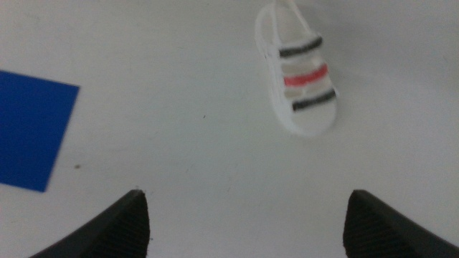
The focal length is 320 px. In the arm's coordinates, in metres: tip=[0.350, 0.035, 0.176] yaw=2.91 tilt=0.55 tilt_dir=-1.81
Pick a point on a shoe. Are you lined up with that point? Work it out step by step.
Shoe: pixel (297, 79)
Spot straight below the gripper: (235, 201)
Error right in the image ≈ 0.052 m
Error up in the image ≈ 0.104 m
Image right, in the arm's axes = (cos(yaw), sin(yaw)) = (cos(2.91), sin(2.91)) = (-0.973, 0.230)
Image up, in the arm's axes = (-sin(yaw), cos(yaw)) = (-0.230, -0.973)
Move = error right · image right + error up · image up = 0.052 · (-0.973, 0.230) + 0.104 · (-0.230, -0.973) = (-0.075, -0.089) m
Goal = tip + move = (0.350, 0.035) + (-0.075, -0.089) = (0.275, -0.054) m
Length of the move = √((-0.075)² + (-0.089)²) = 0.116 m
Lined up (within 0.02 m)? 0.116 ≥ 0.02, so no
